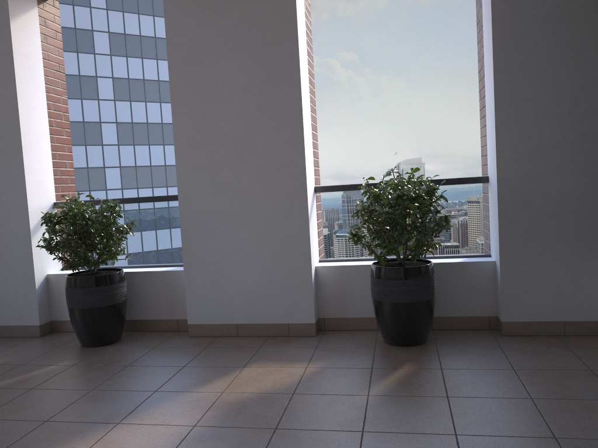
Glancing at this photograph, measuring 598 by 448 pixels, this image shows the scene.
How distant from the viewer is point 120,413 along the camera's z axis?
2661 mm

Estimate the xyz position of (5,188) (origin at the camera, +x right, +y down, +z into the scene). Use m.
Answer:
(-2.39, -0.29, 4.22)

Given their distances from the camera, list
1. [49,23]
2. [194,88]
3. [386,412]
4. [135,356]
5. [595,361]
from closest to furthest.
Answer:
[386,412] < [595,361] < [135,356] < [194,88] < [49,23]

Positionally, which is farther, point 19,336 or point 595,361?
point 19,336

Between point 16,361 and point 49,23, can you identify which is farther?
point 49,23

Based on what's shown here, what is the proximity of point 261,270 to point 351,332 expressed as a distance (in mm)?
817

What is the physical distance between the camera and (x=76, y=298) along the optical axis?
12.4ft

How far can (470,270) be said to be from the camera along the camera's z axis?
372cm

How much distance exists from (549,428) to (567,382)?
22.9 inches

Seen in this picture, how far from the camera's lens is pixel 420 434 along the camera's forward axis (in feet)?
7.41

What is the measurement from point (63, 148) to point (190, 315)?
2.01 m

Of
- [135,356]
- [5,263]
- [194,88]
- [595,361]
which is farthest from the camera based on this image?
[5,263]

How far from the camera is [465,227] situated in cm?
389

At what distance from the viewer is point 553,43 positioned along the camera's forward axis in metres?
3.36

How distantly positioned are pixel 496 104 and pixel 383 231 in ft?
3.71

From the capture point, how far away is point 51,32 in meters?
4.58

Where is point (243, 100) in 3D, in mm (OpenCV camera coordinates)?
(-403, -901, 3779)

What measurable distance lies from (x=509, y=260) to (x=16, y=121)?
12.8ft

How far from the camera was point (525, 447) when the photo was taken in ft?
6.88

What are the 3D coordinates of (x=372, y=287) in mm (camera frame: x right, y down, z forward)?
(502, 434, 3518)

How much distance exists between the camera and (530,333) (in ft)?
11.6

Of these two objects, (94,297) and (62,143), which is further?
(62,143)

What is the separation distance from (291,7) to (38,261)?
286cm
